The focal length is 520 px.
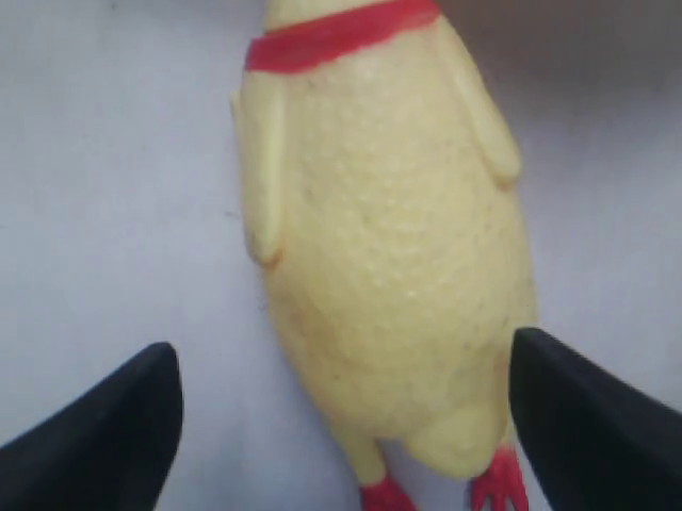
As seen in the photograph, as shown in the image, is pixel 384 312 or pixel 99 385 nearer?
pixel 99 385

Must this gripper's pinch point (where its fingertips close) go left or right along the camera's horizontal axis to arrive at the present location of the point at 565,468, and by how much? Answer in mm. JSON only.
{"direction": "right", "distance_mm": 39}

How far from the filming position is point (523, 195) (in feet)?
0.666

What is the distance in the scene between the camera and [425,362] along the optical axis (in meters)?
0.133

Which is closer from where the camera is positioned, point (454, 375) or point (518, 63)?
point (454, 375)

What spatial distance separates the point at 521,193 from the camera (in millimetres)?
203

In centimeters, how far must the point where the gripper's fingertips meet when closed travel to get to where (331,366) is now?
1.9

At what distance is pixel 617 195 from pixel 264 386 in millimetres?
161

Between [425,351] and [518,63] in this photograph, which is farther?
[518,63]

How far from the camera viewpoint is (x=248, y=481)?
23.3 cm

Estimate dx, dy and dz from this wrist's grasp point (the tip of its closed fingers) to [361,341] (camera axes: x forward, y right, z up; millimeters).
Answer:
(12, 4, 7)

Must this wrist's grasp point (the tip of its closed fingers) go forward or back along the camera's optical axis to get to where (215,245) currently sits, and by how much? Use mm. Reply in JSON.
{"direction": "forward", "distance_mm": 79}

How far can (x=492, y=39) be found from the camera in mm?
184

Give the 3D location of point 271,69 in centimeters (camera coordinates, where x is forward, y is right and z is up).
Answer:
(12.9, -1.7, 4.0)

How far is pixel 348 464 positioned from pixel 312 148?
164mm

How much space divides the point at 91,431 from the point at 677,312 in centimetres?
23.8

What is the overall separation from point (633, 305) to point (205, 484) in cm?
20.1

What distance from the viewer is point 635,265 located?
0.221 m

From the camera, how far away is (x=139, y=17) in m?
0.176

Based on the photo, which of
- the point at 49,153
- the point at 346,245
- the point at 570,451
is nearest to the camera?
the point at 570,451

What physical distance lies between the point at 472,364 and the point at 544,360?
0.119 feet

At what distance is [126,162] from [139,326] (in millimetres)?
64

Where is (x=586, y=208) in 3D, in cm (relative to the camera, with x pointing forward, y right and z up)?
(20.8, 9.7, 1.0)

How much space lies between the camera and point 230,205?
19.5 centimetres

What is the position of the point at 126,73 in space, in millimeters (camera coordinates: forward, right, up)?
(180, -73, 55)

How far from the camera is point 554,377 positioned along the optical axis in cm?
9.8

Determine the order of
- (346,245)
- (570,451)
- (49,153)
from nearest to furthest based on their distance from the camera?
(570,451)
(346,245)
(49,153)
